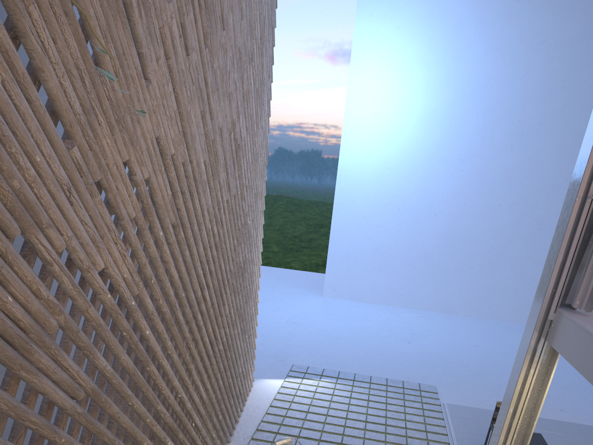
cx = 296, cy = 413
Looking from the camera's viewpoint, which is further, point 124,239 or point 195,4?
point 195,4

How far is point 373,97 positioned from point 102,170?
301 inches

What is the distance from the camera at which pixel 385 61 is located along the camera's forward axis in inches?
278

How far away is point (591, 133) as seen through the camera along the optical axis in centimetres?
204

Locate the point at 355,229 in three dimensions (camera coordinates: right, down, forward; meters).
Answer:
(1.00, -3.14, 8.11)

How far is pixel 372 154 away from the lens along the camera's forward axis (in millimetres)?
7602

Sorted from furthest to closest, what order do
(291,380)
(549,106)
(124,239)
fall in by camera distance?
(549,106) → (291,380) → (124,239)

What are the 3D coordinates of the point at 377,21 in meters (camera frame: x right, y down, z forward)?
(1.18, -5.68, 6.89)

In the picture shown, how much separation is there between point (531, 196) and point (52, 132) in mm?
8253

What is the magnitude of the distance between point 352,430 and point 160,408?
2412mm

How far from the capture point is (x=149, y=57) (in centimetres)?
132

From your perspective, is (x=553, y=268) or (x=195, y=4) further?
(x=553, y=268)

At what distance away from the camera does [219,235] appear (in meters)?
2.49

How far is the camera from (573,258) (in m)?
2.19

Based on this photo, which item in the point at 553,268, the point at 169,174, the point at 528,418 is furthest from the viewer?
the point at 528,418

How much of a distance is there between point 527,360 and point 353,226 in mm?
6385

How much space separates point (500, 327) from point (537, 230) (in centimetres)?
161

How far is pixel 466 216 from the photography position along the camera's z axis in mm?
7727

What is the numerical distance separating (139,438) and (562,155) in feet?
26.9

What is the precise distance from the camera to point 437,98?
23.5 feet

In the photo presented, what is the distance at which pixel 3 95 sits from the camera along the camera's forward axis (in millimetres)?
772

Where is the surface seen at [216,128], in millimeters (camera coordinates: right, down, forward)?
(-358, -1281, 2141)

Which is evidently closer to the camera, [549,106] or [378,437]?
[378,437]
